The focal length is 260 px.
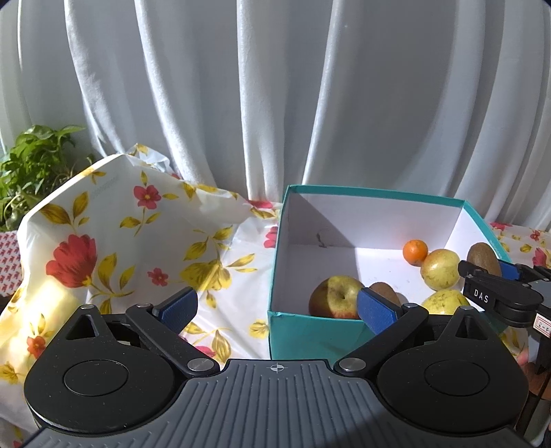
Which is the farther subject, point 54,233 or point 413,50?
point 413,50

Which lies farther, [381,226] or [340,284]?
[381,226]

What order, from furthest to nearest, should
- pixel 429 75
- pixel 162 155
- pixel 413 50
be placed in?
pixel 162 155, pixel 429 75, pixel 413 50

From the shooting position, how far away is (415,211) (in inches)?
13.63

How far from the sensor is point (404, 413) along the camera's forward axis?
39 mm

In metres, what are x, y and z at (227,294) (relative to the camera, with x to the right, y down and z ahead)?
(-0.065, 0.089, 0.338)

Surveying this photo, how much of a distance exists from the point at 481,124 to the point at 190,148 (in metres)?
0.563

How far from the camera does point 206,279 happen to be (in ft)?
1.169

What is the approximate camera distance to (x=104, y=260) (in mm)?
286

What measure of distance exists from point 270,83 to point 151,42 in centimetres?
20.5

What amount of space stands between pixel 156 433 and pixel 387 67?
0.456 meters

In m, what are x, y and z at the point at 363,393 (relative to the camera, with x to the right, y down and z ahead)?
(0.020, 0.038, 0.049)

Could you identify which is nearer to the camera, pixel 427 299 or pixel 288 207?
pixel 427 299

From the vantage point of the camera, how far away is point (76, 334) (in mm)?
65

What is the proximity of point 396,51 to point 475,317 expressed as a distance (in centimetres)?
40.4

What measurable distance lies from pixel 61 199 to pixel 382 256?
463mm

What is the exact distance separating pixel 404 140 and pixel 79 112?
27.16 inches

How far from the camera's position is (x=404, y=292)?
0.326 metres

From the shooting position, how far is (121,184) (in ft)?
1.046

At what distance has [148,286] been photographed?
0.319m

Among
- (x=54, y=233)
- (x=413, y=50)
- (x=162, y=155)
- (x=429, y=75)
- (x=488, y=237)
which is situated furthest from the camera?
(x=162, y=155)

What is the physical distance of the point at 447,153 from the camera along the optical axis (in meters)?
0.402

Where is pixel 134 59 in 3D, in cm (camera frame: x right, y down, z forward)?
(-26.1, -31.1, 34.6)
